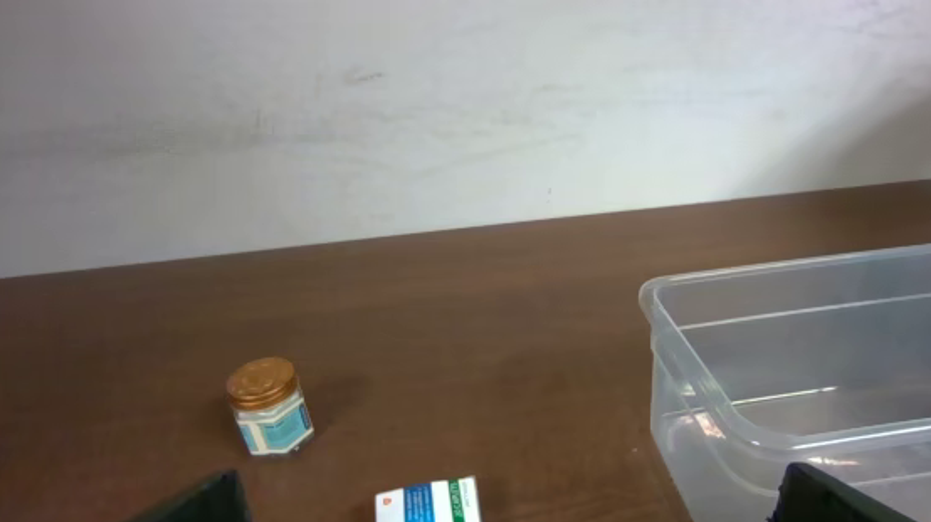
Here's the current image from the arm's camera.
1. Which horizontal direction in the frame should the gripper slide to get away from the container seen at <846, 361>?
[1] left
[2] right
1
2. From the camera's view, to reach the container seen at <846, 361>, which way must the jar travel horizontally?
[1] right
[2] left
1
